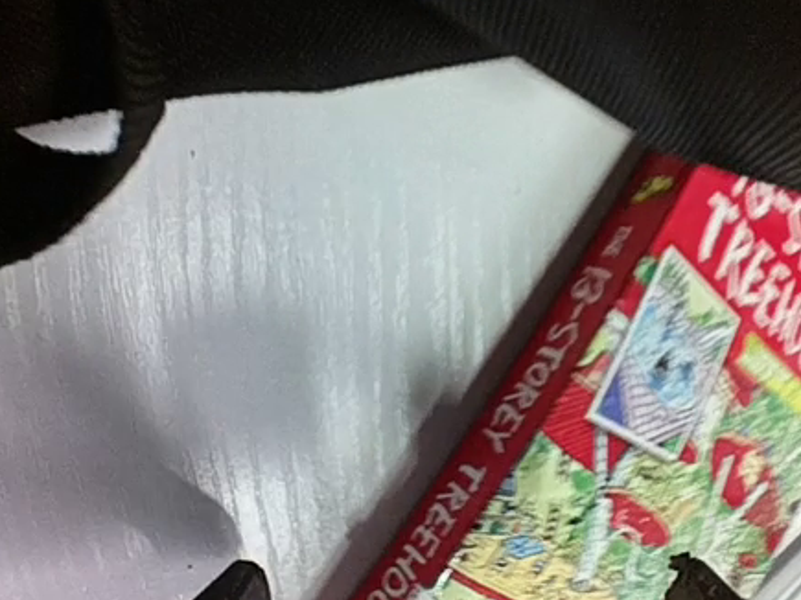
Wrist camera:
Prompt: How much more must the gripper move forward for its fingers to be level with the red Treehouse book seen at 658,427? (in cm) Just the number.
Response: 4.5

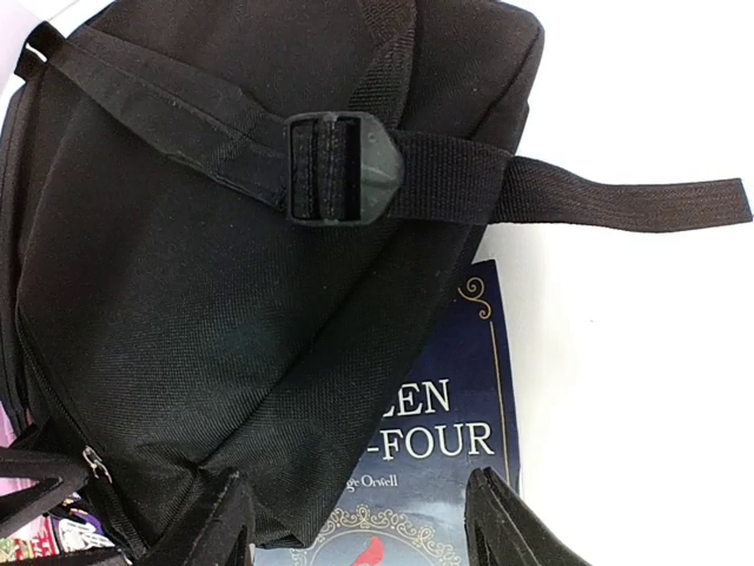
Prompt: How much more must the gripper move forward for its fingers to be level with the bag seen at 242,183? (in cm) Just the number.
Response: 8.7

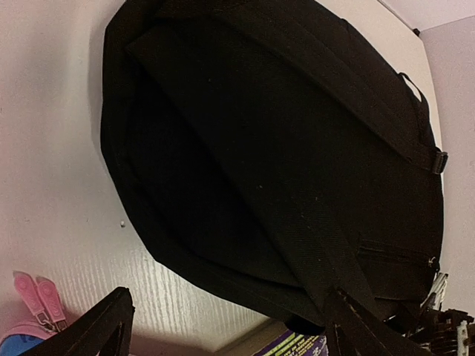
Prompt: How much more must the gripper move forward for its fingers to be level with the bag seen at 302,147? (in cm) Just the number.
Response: 9.6

